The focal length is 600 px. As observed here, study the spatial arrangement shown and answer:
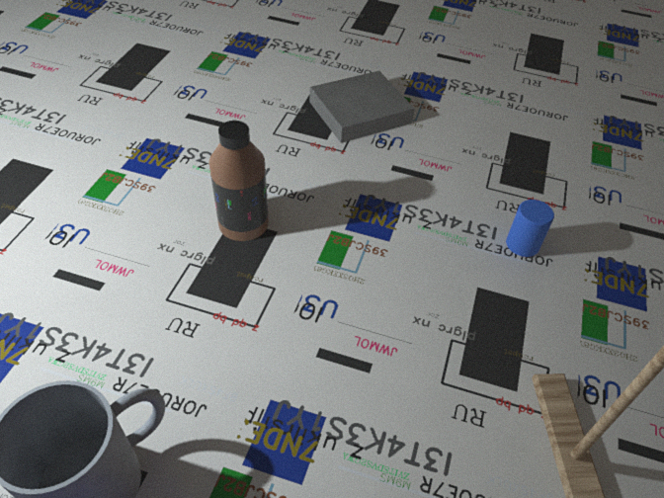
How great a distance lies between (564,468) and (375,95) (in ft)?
1.731

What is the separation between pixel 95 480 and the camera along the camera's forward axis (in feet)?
1.363

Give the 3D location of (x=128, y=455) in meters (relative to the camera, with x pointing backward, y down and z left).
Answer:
(-0.462, 0.157, 0.155)

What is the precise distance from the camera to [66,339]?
57.8 centimetres

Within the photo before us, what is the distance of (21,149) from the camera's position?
0.751 metres

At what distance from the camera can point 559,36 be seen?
3.272ft

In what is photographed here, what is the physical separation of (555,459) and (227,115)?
58.2cm

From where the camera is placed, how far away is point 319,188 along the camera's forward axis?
72.9 centimetres

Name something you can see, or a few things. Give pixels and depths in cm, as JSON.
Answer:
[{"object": "bottle", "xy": [239, 183], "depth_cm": 60.2}, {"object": "cylinder", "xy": [530, 227], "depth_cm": 63.4}, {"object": "mug", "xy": [68, 442], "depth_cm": 50.2}]

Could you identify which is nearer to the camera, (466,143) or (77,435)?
(77,435)

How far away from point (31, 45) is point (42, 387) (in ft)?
2.154

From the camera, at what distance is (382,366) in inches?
22.49

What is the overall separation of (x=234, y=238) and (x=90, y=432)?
0.816 feet

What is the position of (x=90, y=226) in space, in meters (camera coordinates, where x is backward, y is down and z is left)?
(-0.673, -0.025, 0.268)

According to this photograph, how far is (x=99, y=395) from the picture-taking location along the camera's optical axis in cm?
43.6

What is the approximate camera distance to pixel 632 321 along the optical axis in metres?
0.616
